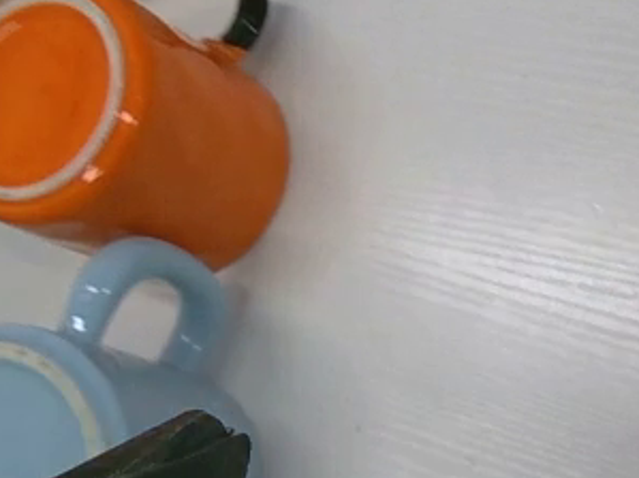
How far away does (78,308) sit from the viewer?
0.30 metres

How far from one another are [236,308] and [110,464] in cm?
24.5

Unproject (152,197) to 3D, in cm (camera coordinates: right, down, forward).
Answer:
(-5.1, -1.2, 31.5)

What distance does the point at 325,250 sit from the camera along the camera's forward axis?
35.2cm

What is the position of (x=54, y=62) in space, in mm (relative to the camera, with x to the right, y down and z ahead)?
(-79, -54, 316)

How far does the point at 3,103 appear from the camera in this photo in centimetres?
32.2

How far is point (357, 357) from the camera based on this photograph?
0.34 m

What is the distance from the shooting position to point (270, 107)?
365 millimetres

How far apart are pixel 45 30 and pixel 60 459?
134 mm

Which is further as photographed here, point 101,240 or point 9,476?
point 101,240

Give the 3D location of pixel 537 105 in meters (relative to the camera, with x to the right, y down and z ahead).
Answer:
(0.078, -0.048, 0.326)

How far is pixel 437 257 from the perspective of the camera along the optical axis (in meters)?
0.33

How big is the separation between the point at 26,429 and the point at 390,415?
0.12 meters

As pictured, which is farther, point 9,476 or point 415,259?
point 415,259

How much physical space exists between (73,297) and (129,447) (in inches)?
7.39

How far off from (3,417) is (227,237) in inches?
3.88

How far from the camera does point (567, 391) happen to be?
0.981 feet

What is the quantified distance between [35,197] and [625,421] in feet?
0.65

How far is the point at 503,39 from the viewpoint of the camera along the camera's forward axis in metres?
0.34

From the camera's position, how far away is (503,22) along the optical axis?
33.8cm

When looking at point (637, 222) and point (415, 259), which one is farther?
point (415, 259)
